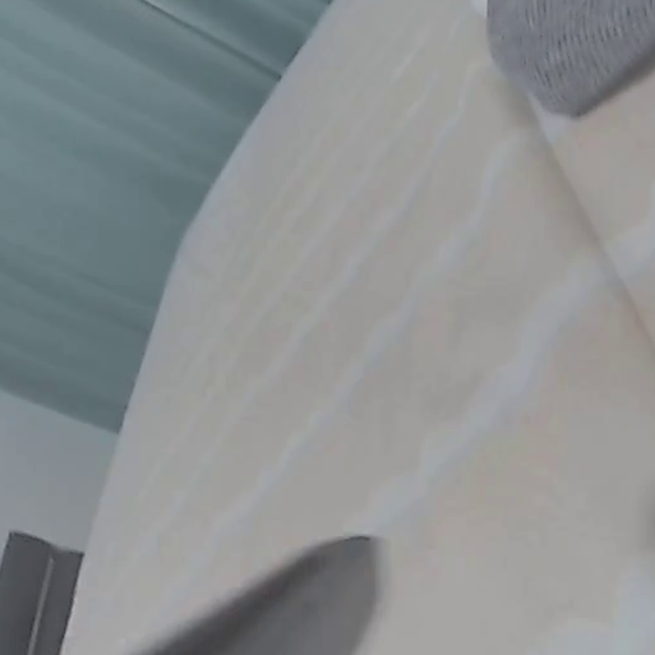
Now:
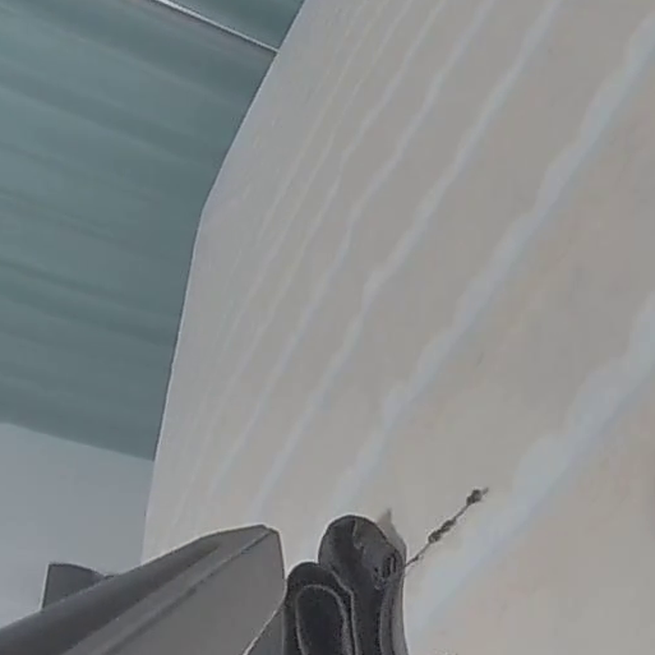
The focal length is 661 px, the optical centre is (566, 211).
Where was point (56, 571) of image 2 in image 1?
[17, 540]
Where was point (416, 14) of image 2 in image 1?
[316, 270]
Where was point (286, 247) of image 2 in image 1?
[190, 442]
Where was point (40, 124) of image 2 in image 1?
[37, 112]
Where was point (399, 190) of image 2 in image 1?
[245, 555]
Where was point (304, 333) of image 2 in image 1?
[176, 600]
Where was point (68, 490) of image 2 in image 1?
[37, 458]
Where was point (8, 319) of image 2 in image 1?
out of view
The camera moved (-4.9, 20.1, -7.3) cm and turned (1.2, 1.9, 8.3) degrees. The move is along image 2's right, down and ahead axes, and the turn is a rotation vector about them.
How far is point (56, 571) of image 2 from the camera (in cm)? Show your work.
In image 1: (17, 540)
Lens distortion: too large to triangulate
Estimated depth ≈ 161.0 cm
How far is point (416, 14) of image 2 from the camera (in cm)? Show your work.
In image 1: (316, 270)
Lens distortion: too large to triangulate
Estimated depth ≈ 44.3 cm
